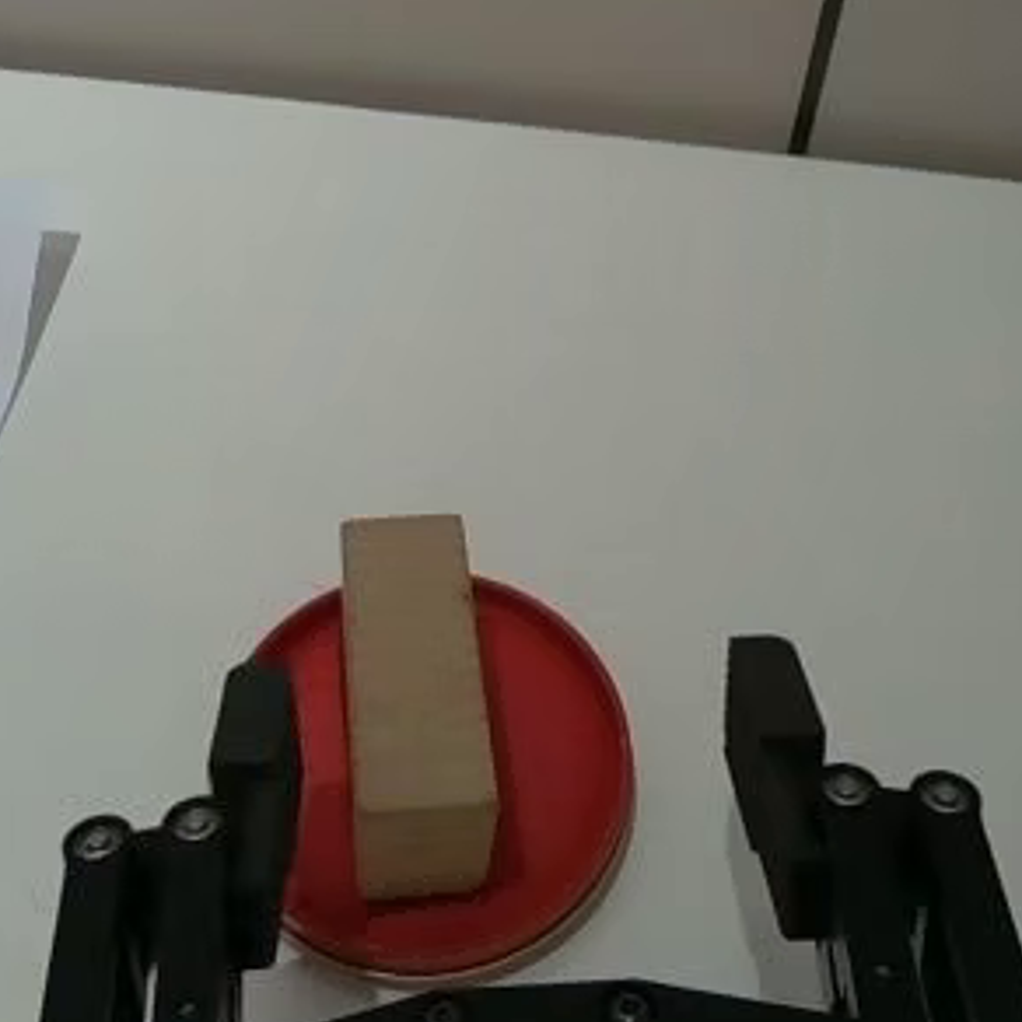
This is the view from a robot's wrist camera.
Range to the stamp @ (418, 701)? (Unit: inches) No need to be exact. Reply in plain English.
The z-distance from the camera to the stamp @ (418, 701) is 8 inches.
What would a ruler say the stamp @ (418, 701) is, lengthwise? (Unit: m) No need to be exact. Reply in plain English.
The real-world length of the stamp @ (418, 701) comes to approximately 0.06 meters.
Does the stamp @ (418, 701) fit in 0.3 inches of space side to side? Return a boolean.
False
